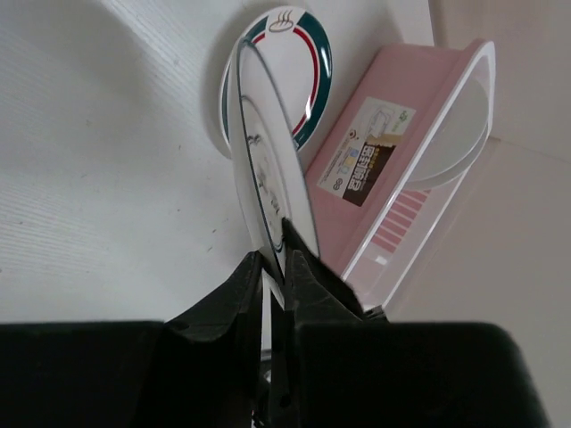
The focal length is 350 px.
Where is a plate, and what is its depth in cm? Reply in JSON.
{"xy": [292, 42], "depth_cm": 38.5}
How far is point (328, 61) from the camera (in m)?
0.430
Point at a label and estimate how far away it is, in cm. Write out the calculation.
Pixel: (377, 128)
Edge pixels: (339, 196), (392, 103)
Apparent size = sqrt((392 - 339)**2 + (196 - 103)**2) = 107 px
Actual size ~ 14.9 cm
Distance from the camera = focal length * actual size / apparent size = 350 * 14.9 / 107 = 48.7 cm
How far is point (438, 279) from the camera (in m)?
0.888
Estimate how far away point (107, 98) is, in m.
0.273
